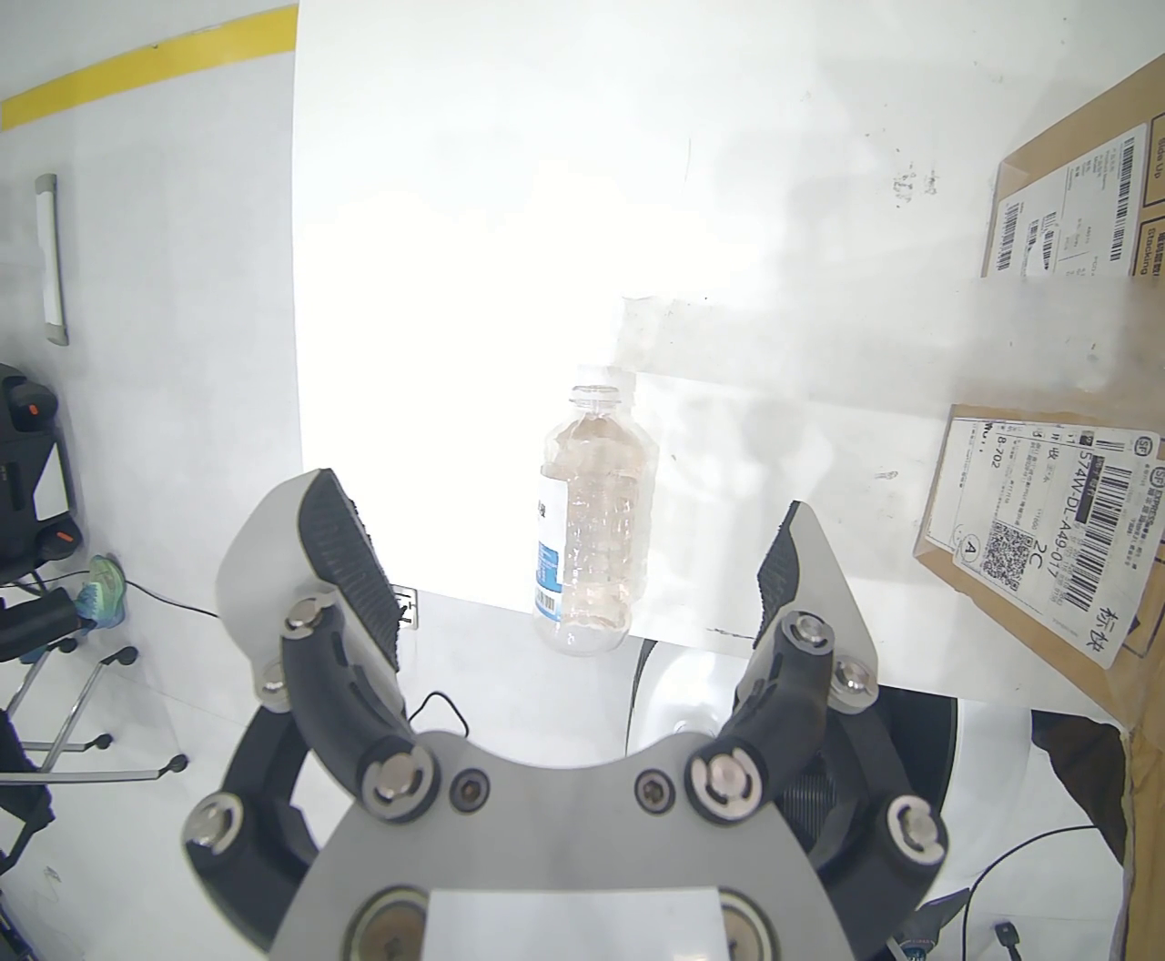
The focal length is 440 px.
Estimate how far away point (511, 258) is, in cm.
28.5
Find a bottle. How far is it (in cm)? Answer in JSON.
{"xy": [592, 528], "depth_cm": 23.4}
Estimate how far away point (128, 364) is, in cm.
110.8
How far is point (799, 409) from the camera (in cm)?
26.8
